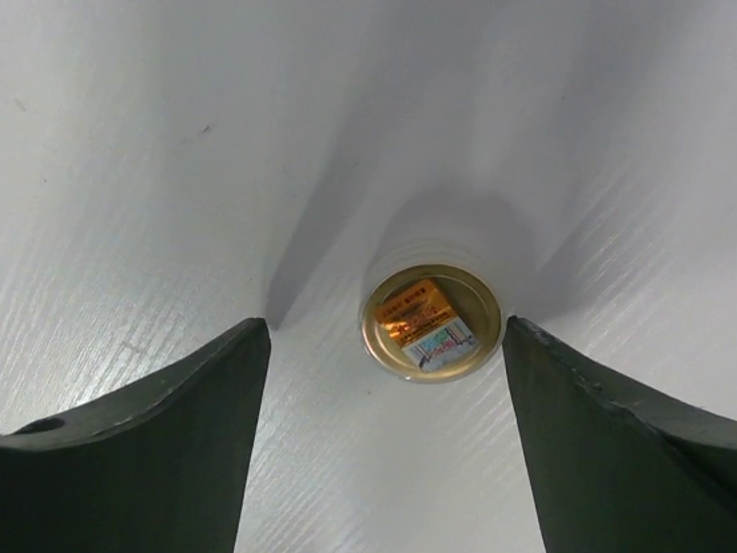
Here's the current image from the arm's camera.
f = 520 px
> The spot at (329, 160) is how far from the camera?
About 13.1 centimeters
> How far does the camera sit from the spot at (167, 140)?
About 13.1 centimeters
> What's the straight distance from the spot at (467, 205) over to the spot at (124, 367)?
About 11.7 centimeters
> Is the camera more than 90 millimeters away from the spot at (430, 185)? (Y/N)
Y
